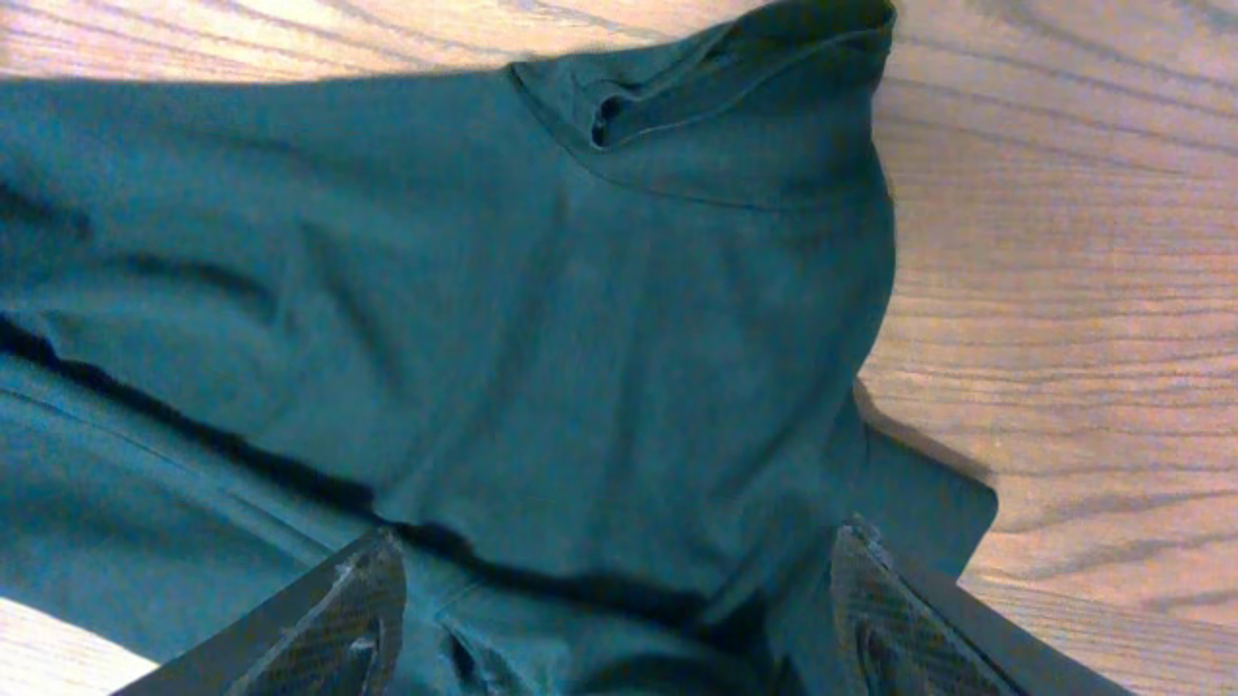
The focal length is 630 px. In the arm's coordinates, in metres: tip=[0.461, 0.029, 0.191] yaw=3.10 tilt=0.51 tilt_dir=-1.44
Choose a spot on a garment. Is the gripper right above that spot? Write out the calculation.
Garment: at (471, 308)
Spot straight below the gripper: (656, 451)
Gap right in the image ≈ -0.090 m
Gap up in the image ≈ 0.067 m
Image right, in the arm's axes = (cos(yaw), sin(yaw)) = (cos(3.10), sin(3.10)) = (-0.999, 0.042)
Image up, in the arm's axes = (-sin(yaw), cos(yaw)) = (-0.042, -0.999)
Move = gap right · image right + gap up · image up = -0.090 · (-0.999, 0.042) + 0.067 · (-0.042, -0.999) = (0.087, -0.071) m
New position = tip + move = (0.461, 0.029) + (0.087, -0.071) = (0.548, -0.042) m
Distance to move = √(0.087² + (-0.071)²) = 0.112 m
Lined up (within 0.02 m)? 0.112 ≥ 0.02, so no
